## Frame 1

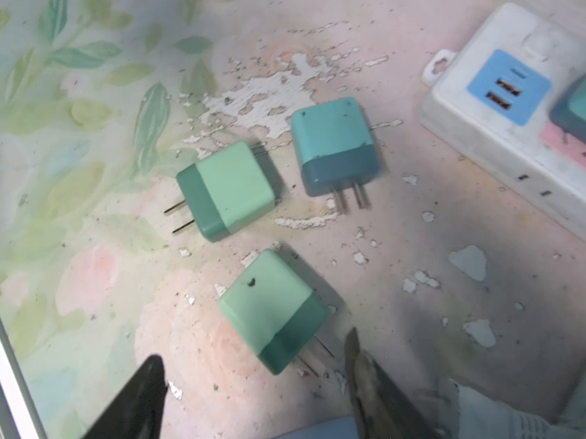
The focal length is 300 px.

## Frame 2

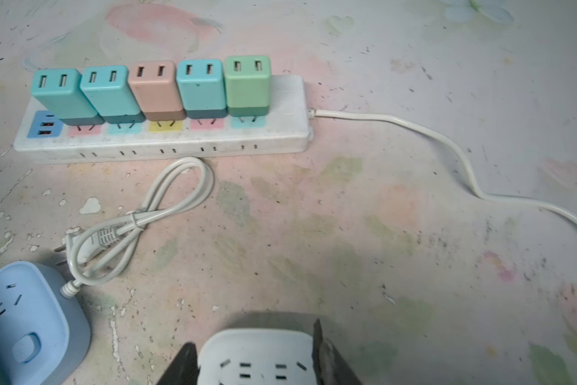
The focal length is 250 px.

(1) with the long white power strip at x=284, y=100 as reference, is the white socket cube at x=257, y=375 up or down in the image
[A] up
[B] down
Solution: [B] down
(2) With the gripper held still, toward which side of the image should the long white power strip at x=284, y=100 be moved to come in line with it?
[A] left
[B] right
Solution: [A] left
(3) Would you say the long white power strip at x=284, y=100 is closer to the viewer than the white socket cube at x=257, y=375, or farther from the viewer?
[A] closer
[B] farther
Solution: [B] farther
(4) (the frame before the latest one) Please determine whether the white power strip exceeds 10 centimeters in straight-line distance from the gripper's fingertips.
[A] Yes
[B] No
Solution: [A] Yes
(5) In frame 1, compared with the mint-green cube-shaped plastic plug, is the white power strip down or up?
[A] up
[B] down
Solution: [A] up
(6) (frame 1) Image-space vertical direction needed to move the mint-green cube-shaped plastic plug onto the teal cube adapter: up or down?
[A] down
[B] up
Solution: [B] up
